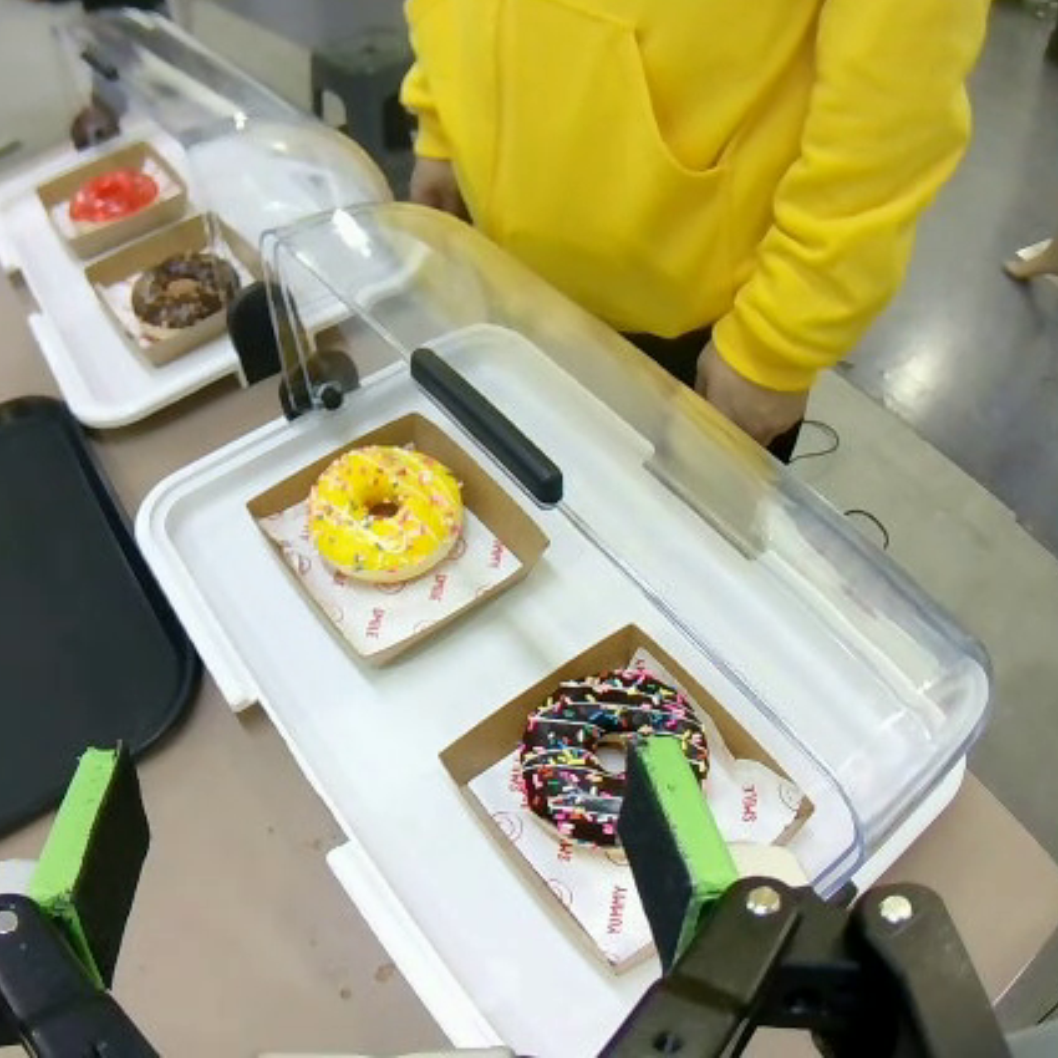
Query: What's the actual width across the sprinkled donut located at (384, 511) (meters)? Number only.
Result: 0.091
